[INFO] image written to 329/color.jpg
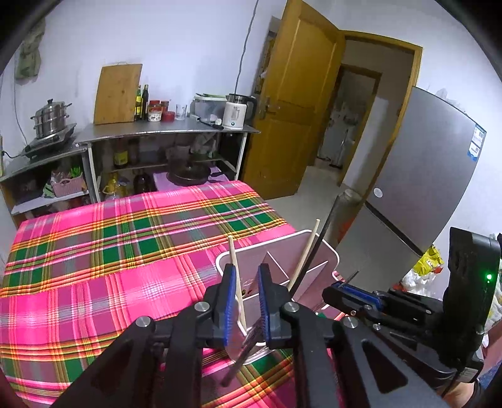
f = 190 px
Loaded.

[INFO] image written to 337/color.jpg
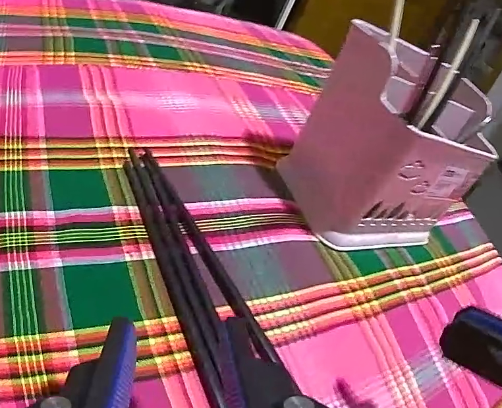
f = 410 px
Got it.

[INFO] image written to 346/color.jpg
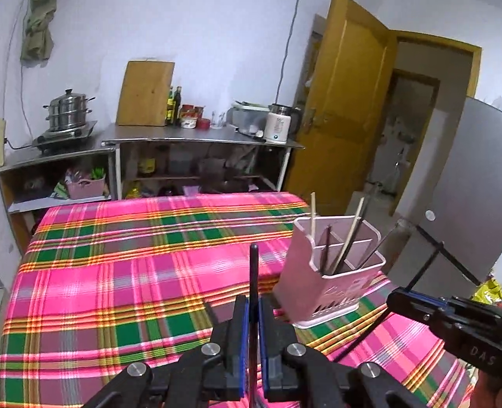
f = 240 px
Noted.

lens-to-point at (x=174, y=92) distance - 1.4 m
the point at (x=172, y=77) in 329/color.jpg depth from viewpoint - 1.1 m
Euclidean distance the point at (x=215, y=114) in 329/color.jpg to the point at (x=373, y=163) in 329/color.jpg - 2.3 m
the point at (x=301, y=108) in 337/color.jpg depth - 0.4 m
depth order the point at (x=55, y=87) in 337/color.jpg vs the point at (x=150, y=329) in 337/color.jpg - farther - the point at (x=55, y=87) in 337/color.jpg
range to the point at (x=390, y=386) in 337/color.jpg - 0.2 m
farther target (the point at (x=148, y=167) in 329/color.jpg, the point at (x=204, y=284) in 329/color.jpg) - the point at (x=148, y=167) in 329/color.jpg
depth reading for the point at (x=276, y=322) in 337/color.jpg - 0.2 m
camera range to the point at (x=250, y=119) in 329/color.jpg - 1.2 m
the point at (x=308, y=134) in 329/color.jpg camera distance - 1.7 m
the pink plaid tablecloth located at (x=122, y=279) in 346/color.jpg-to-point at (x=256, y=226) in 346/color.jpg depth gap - 0.2 m
